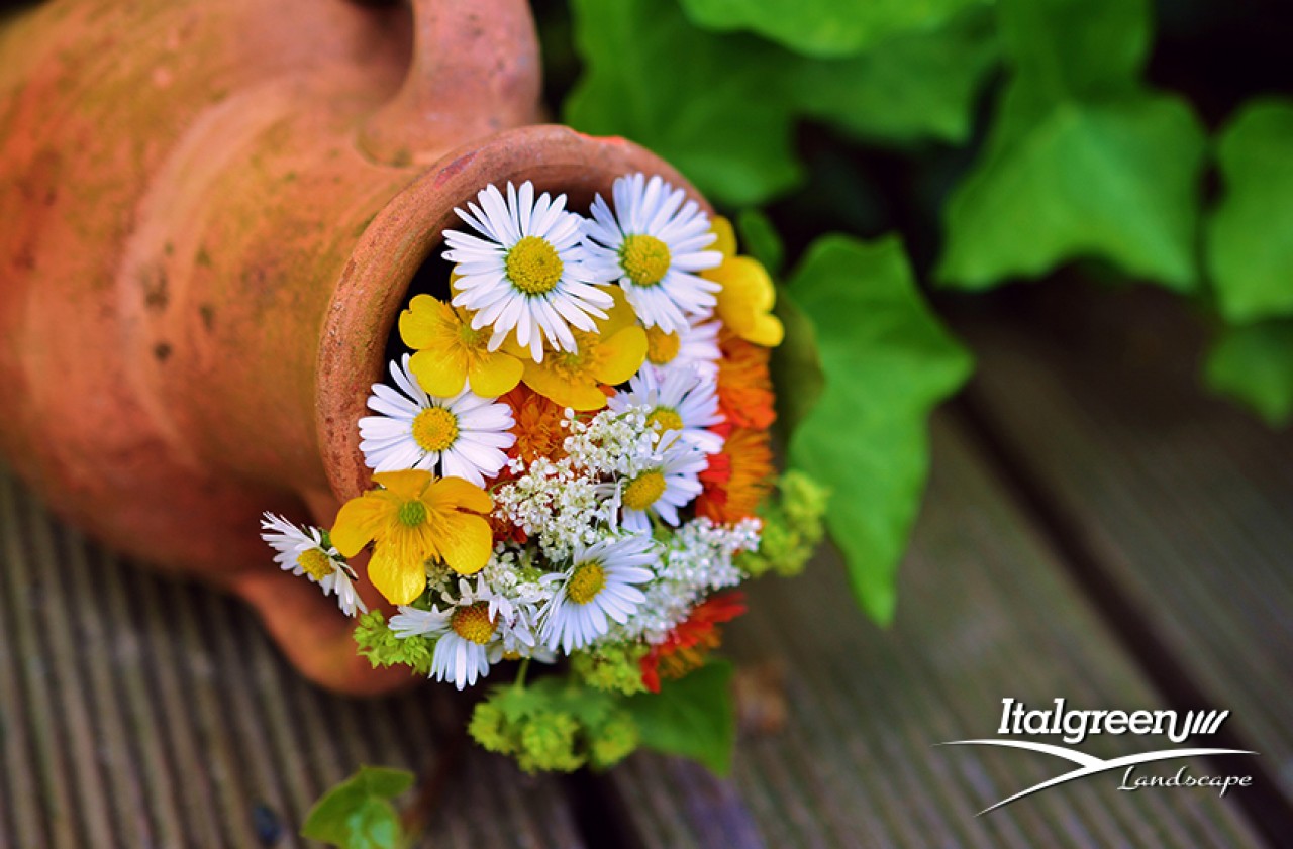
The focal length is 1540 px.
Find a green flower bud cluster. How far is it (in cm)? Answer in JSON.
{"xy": [554, 727], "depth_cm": 23.8}
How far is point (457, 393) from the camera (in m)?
0.219
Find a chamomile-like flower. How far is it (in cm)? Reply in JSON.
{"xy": [525, 271], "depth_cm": 21.9}
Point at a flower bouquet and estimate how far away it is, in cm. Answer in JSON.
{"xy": [568, 468], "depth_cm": 22.1}
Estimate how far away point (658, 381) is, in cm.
23.6
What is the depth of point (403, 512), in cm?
21.6
